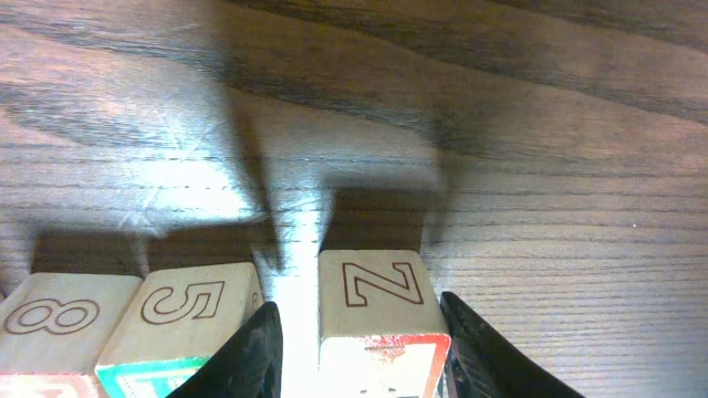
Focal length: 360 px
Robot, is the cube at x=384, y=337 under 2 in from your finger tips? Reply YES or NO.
YES
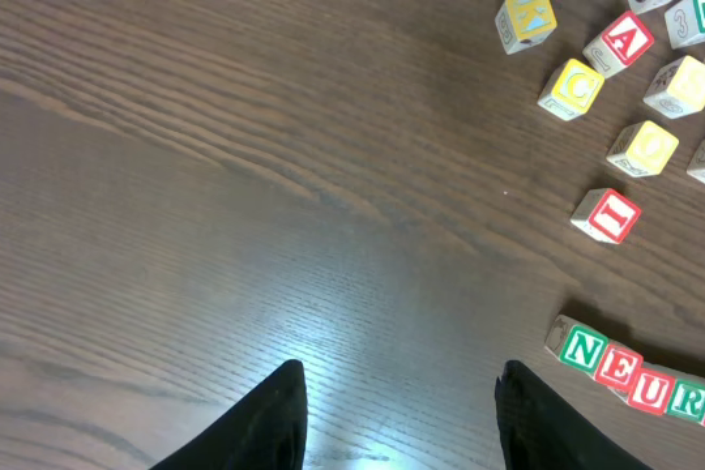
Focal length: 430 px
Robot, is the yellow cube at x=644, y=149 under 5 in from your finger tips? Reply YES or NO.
NO
